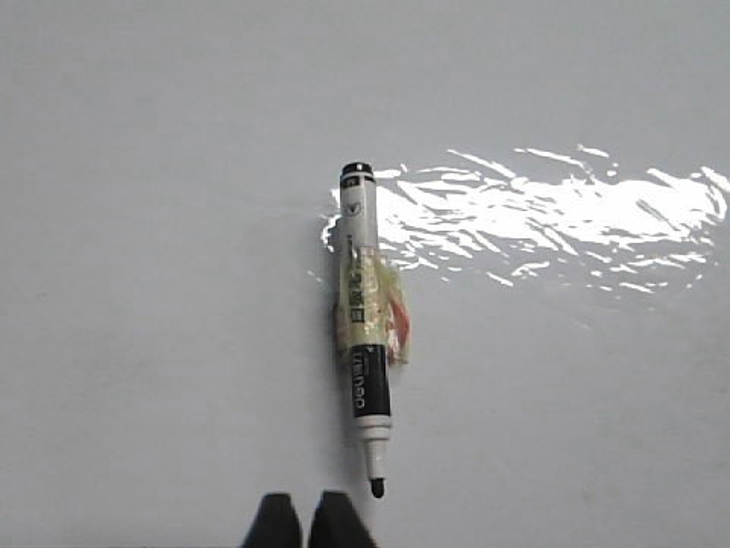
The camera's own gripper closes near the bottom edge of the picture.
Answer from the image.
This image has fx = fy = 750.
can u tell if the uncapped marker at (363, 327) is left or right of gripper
Right
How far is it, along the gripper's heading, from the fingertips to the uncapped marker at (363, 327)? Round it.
17cm
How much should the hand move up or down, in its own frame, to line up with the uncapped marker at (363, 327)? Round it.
3cm down
